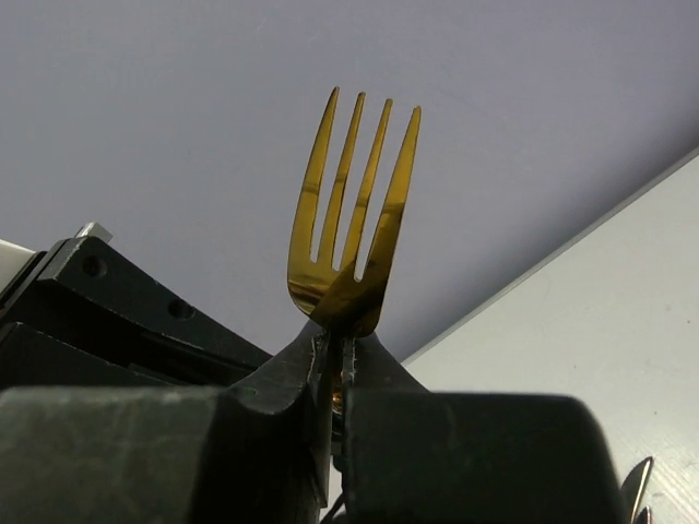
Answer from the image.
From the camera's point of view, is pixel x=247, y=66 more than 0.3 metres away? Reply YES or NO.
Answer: YES
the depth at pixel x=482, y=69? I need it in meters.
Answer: around 0.493 metres
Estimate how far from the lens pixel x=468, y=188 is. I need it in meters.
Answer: around 0.563 metres
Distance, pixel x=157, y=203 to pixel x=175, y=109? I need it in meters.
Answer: around 0.108 metres
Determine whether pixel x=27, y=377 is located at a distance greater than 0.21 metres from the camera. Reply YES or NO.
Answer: NO
